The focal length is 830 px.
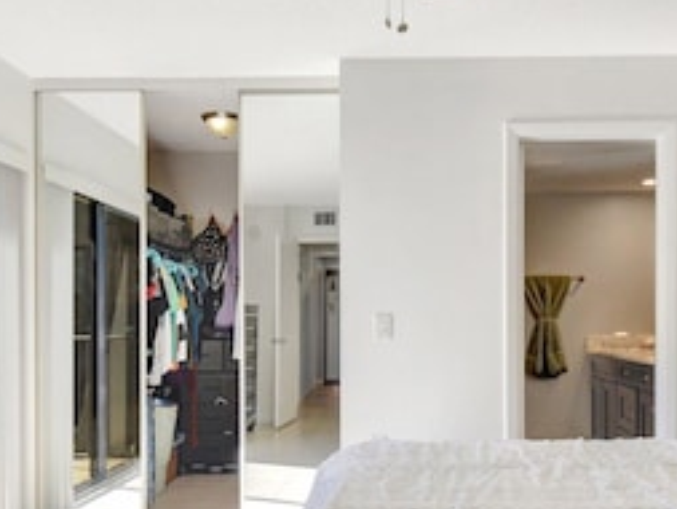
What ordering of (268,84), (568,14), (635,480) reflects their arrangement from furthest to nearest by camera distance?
(268,84), (568,14), (635,480)

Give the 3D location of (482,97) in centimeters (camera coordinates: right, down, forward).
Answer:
(71, -75, 403)

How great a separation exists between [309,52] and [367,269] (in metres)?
1.05

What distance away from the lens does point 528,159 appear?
509 centimetres

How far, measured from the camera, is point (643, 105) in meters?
3.95

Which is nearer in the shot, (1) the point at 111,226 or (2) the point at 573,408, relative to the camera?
(1) the point at 111,226

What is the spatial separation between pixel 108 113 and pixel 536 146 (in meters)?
2.34

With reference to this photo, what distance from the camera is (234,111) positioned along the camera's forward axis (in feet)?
15.2

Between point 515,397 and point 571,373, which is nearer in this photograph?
point 515,397

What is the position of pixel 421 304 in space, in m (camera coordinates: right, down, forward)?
(0.42, 0.25, 3.99)

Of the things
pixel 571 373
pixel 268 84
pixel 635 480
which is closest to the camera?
pixel 635 480

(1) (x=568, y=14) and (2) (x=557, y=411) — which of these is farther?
(2) (x=557, y=411)

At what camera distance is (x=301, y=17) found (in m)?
3.56

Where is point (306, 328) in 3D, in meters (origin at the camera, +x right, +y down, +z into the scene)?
(-0.29, 0.76, 8.36)

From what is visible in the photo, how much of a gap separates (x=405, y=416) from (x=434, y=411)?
15 cm

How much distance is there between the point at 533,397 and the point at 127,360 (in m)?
3.05

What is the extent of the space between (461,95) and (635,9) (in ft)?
3.05

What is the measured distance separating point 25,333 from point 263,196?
7.60ft

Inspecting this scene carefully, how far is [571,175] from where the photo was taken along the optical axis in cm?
563

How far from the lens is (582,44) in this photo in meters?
3.81

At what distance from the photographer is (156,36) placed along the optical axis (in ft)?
12.7

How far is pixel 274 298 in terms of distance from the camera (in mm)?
6877

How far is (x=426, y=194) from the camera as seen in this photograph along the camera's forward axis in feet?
13.2
